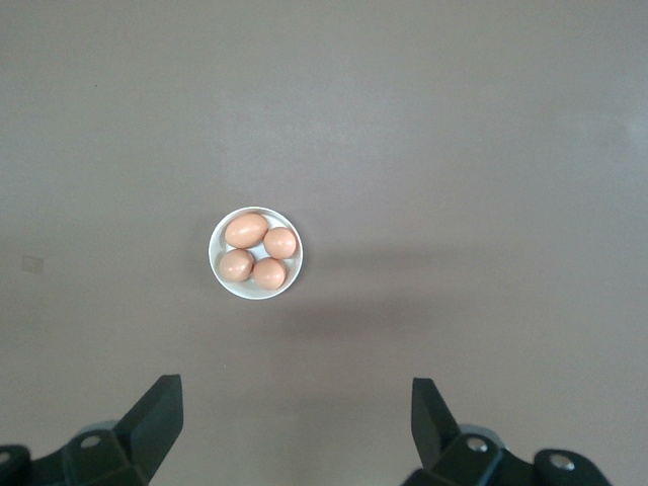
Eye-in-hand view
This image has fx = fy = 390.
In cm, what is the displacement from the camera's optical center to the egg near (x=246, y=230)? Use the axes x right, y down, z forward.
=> (-10.2, -1.8, 49.9)
